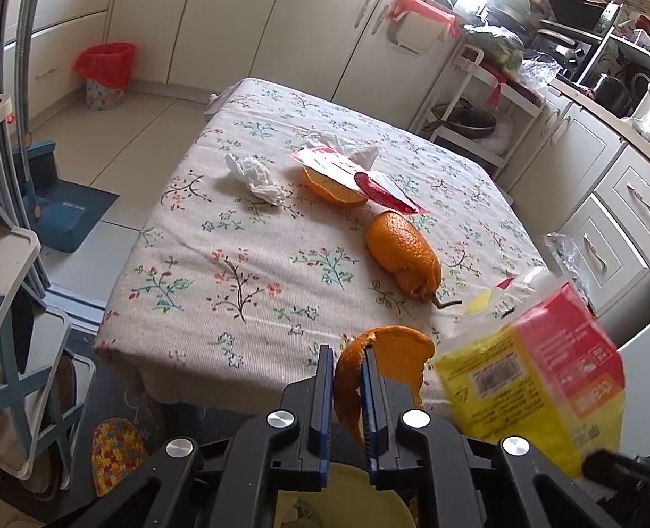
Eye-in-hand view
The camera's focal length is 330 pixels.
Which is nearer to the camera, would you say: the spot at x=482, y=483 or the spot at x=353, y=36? the spot at x=482, y=483
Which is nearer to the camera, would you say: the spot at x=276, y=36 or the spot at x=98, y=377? the spot at x=98, y=377
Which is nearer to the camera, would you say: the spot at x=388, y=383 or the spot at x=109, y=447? the spot at x=388, y=383
